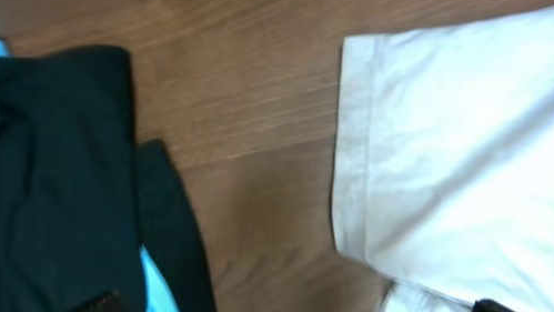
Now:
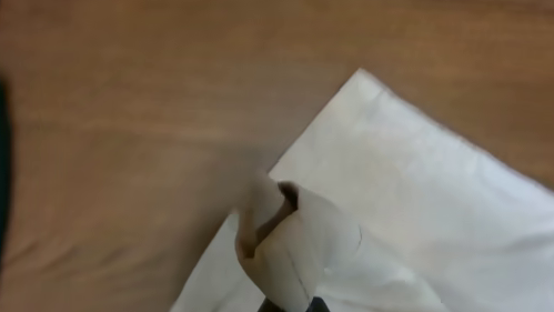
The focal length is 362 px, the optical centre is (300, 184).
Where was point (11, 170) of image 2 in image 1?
[191, 210]
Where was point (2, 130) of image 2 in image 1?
[175, 181]
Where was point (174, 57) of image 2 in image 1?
[282, 69]
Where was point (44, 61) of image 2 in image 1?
[182, 114]
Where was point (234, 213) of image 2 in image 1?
hidden
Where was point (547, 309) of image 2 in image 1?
out of view
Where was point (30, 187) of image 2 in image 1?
[210, 219]
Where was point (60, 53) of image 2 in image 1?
[191, 103]
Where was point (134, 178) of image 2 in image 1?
[286, 187]
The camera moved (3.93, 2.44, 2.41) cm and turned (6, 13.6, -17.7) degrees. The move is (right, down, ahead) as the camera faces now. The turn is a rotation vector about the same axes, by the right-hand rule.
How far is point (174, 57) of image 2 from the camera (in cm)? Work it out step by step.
In image 1: (282, 69)
Lens distortion: small
With the camera's turn undone = (282, 69) rotated by (-6, -13.6, 17.7) degrees = (227, 93)
Disparity in x = 227 - 174 = 53 px
Pixels from centre = 227 - 300 = -73 px
Depth = (focal length * move right - pixels from centre * move ahead) / disparity = (362 * 3.93 - (-73) * 2.41) / 53 = (1422.66 - (-175.93)) / 53 = 1598.59 / 53 = 30.2 cm
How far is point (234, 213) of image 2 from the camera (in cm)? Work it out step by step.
In image 1: hidden, so can't triangulate
Estimated depth ~ 28.8 cm
